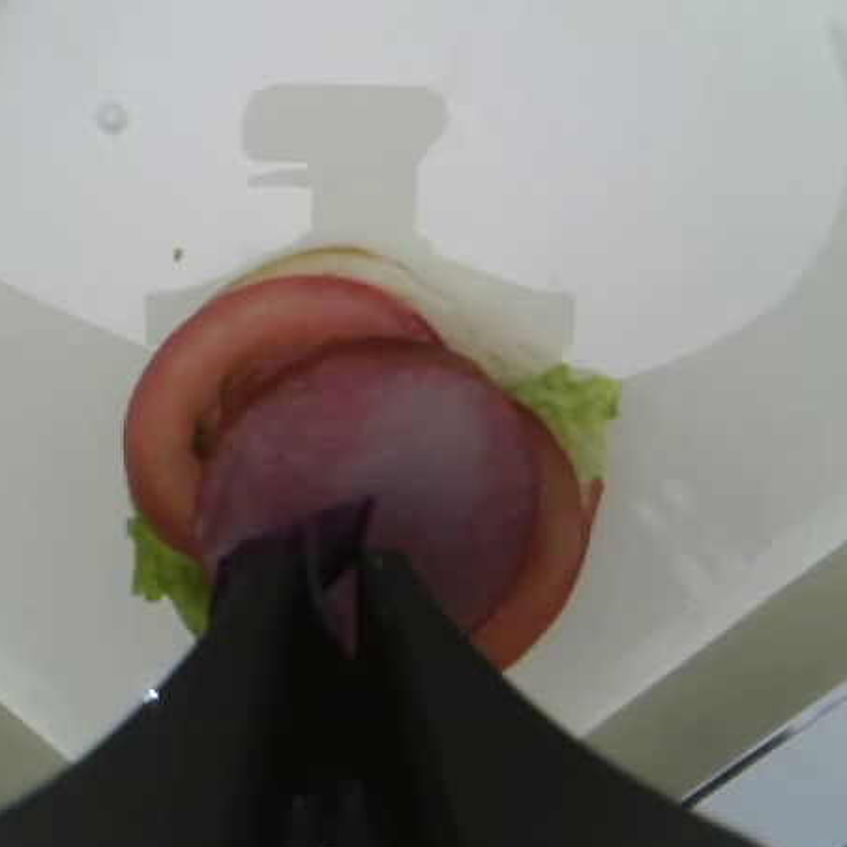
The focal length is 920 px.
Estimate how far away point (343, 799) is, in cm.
11.9
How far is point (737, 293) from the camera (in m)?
0.185
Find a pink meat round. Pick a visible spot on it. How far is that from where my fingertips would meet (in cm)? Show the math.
Where the fingertips would meet: at (332, 619), depth ≈ 12.1 cm
Pink meat round: at (400, 426), depth ≈ 15.7 cm
Ahead = object depth - fingertip depth = 15.7 - 12.1 = 3.6 cm
Right of the fingertips ≈ 1.2 cm
Down from the fingertips ≈ -2.5 cm
Distance = sqrt(ahead^2 + right^2 + down^2) = sqrt(3.6^2 + 1.2^2 + (-2.5)^2) = 4.5 cm
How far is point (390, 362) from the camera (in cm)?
15.5
